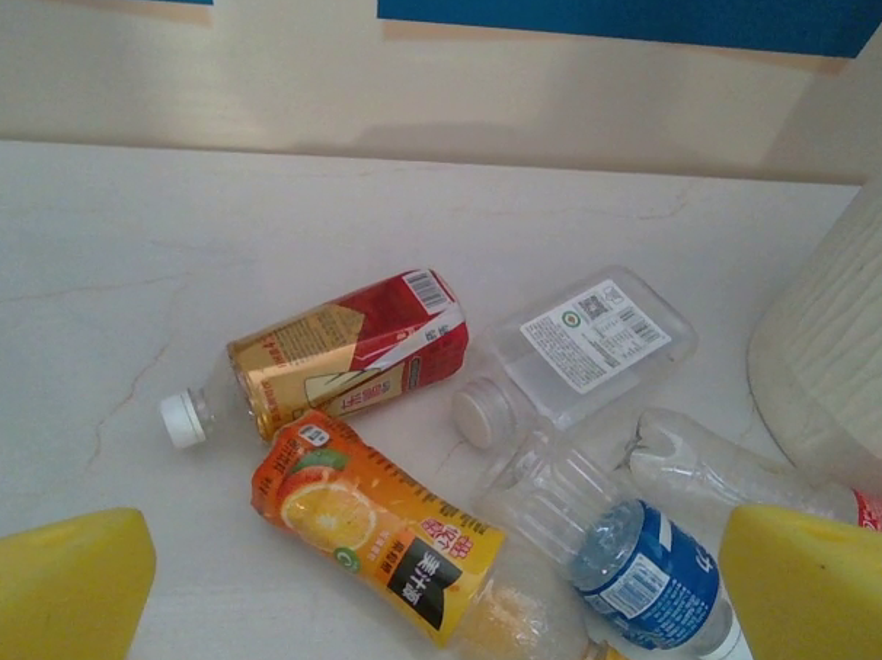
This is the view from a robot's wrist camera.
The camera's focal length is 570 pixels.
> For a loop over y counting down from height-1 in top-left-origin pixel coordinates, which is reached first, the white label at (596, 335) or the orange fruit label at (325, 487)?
the orange fruit label
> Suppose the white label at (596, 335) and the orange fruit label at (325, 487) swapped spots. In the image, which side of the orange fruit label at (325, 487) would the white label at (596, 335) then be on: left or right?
left
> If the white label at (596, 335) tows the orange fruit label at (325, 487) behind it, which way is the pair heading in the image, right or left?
right
